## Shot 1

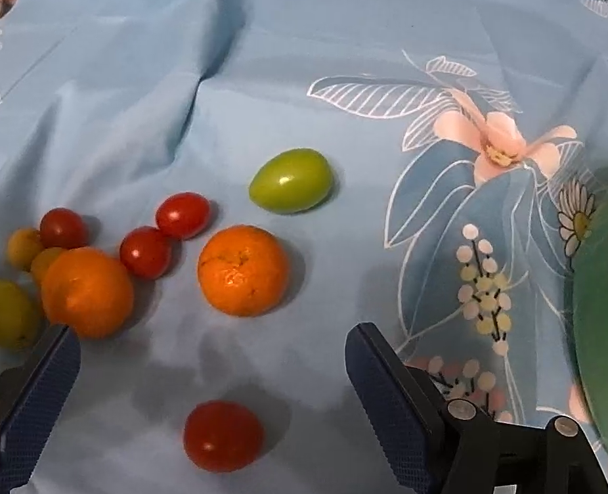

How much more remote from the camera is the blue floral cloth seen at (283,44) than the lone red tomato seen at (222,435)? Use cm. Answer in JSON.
{"result_cm": 16.9}
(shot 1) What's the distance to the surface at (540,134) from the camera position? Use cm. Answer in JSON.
{"result_cm": 25.3}
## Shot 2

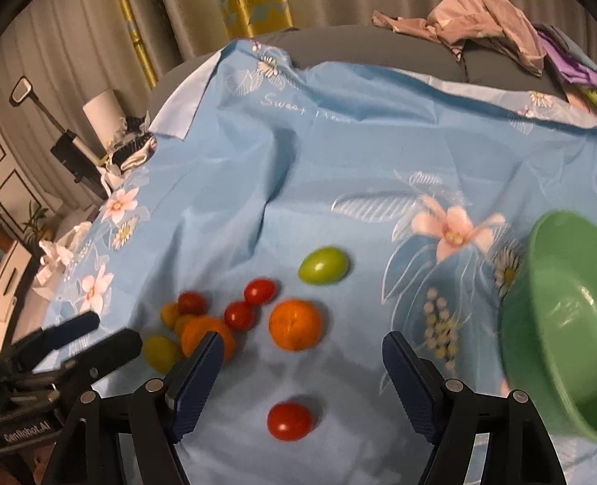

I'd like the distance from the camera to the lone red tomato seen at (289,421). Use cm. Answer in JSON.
{"result_cm": 13.5}
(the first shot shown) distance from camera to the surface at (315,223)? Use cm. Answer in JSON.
{"result_cm": 22.0}
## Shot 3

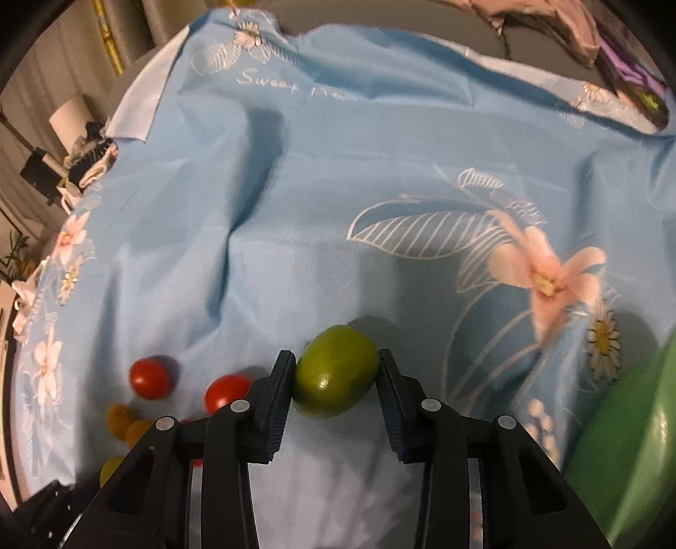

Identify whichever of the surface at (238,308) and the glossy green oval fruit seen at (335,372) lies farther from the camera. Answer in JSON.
{"result": "surface at (238,308)"}
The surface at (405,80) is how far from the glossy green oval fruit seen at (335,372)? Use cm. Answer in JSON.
{"result_cm": 36.9}
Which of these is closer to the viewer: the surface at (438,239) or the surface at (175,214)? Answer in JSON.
{"result": "surface at (438,239)"}
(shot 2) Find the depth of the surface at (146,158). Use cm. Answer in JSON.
{"result_cm": 56.2}
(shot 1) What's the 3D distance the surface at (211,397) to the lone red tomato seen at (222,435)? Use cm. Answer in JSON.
{"result_cm": 3.4}
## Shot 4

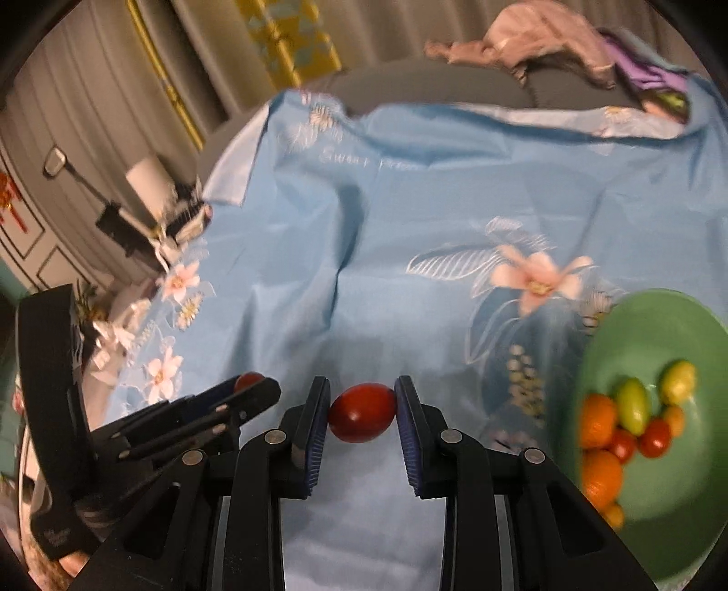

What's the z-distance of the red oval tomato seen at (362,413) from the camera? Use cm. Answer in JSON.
{"result_cm": 10.2}
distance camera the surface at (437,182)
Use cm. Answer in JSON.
{"result_cm": 39.4}
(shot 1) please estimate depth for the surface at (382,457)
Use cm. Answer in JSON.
{"result_cm": 15.4}
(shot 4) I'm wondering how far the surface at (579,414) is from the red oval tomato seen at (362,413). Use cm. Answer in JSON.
{"result_cm": 10.9}
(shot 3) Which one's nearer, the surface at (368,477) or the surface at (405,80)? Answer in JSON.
{"result": "surface at (368,477)"}
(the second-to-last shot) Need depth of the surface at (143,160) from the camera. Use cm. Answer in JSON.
{"result_cm": 28.7}
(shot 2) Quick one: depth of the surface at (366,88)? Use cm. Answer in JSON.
{"result_cm": 39.8}
